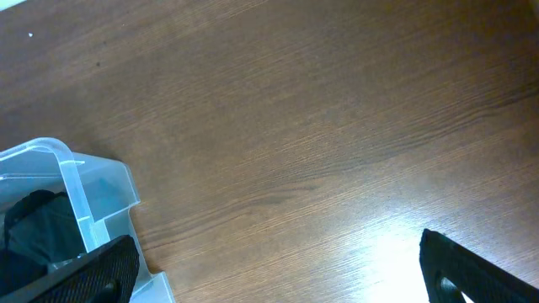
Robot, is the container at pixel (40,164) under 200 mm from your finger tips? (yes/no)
no
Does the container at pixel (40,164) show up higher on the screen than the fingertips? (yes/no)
yes
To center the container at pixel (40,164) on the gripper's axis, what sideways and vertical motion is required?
left by 247 mm, down by 64 mm
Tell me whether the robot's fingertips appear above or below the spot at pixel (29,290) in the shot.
above
